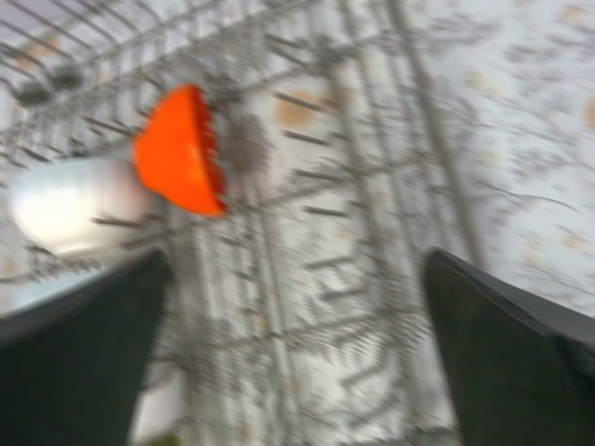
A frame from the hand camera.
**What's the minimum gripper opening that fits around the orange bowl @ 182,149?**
Roughly 67 mm.

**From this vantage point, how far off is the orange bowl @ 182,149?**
Roughly 331 mm.

